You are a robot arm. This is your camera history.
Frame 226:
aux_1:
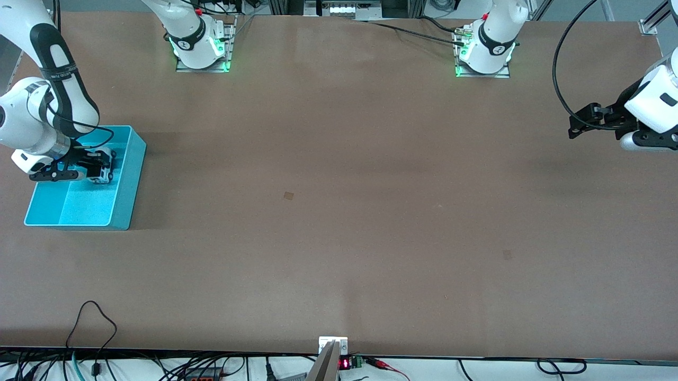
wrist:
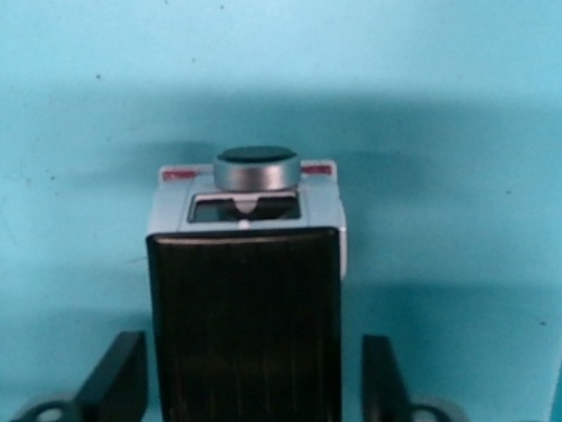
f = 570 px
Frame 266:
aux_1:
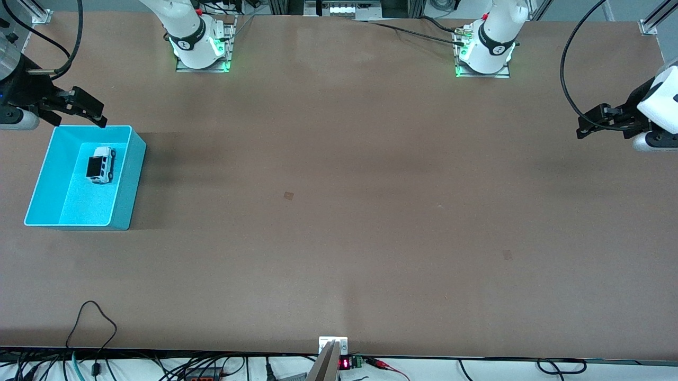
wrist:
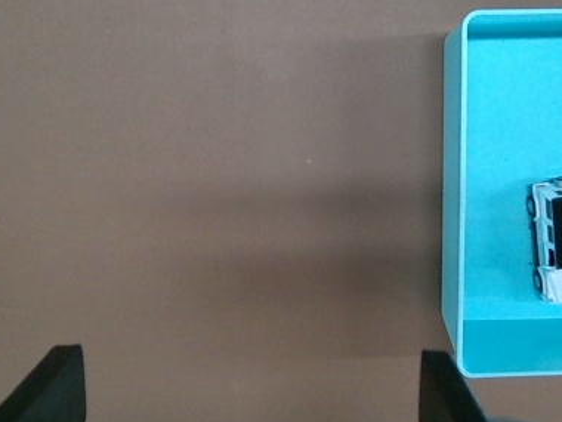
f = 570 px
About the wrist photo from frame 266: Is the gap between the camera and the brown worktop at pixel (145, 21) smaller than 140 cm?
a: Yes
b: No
a
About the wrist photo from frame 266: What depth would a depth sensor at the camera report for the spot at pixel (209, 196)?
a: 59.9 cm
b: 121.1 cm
a
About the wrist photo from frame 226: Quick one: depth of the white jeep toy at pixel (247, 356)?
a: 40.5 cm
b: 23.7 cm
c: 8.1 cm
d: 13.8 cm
d
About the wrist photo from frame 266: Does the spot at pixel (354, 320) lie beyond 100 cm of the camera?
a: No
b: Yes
a
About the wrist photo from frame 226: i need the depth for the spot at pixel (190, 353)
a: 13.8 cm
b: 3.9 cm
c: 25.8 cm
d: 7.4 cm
a
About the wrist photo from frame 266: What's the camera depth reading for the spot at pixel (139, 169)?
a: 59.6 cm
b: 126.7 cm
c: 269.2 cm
a
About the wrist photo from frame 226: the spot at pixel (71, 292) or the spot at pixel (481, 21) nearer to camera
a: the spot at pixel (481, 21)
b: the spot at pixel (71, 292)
a
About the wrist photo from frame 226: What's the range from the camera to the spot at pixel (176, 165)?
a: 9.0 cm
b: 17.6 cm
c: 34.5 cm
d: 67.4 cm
b
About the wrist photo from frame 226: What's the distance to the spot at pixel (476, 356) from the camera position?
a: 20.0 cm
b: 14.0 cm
a
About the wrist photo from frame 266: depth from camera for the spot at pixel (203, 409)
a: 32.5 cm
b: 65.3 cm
b
